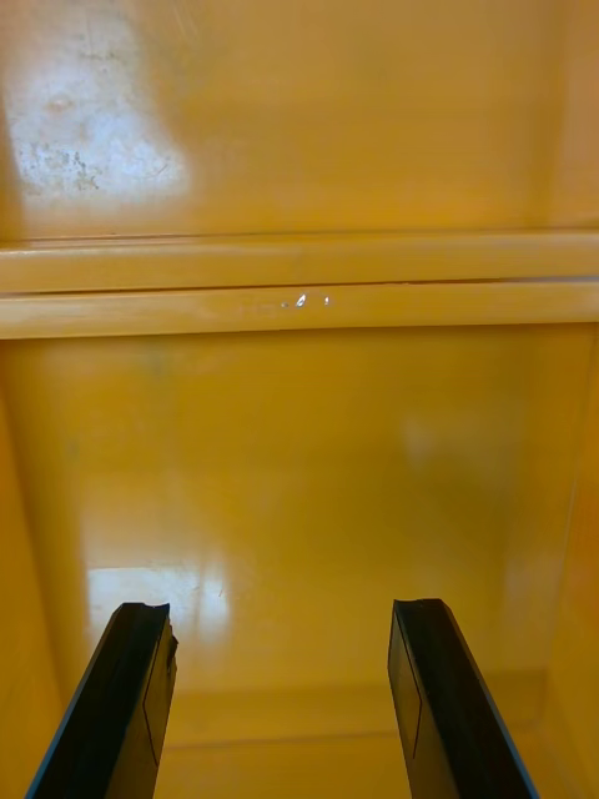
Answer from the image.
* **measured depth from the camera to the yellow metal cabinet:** 17.4 cm
